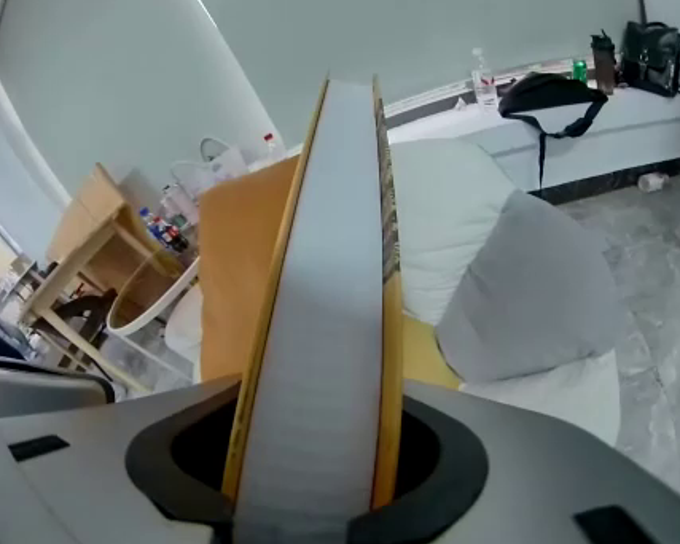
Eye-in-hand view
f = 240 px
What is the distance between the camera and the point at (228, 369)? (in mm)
Roughly 413 millimeters
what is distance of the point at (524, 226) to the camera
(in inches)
Roughly 12.6 inches
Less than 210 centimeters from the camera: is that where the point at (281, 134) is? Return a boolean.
True
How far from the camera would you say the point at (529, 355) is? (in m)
Roughly 0.299 meters
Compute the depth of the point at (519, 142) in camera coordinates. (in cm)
Roughly 65.7 centimeters
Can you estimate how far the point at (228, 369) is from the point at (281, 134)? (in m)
Roughly 0.892 meters
